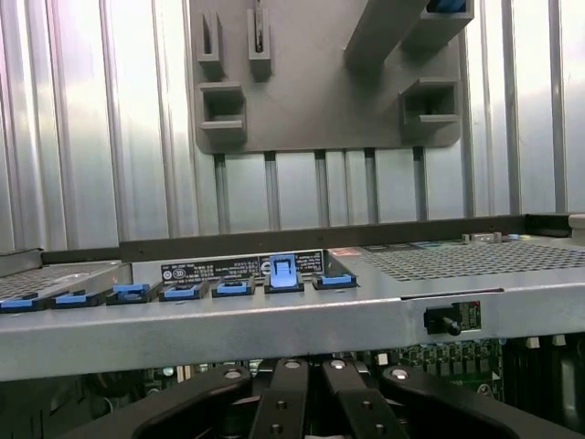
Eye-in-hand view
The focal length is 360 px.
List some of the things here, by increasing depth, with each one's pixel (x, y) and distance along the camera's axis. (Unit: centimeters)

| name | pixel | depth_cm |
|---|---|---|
| metal server chassis | [383, 312] | 11.9 |
| black toggle switch | [439, 320] | 12.0 |
| blue latch | [26, 300] | 13.5 |
| blue latch | [79, 296] | 13.5 |
| blue latch | [189, 291] | 13.8 |
| blue latch | [125, 292] | 13.8 |
| blue latch | [227, 287] | 13.9 |
| blue latch | [345, 279] | 14.0 |
| blue latch | [283, 269] | 15.5 |
| gray plastic tool holder | [207, 42] | 25.3 |
| gray plastic tool holder | [260, 61] | 25.6 |
| gray plastic tool holder | [220, 107] | 25.7 |
| gray plastic tool holder | [432, 31] | 25.9 |
| gray plastic tool holder | [430, 106] | 27.0 |
| green circuit board | [477, 367] | 27.6 |

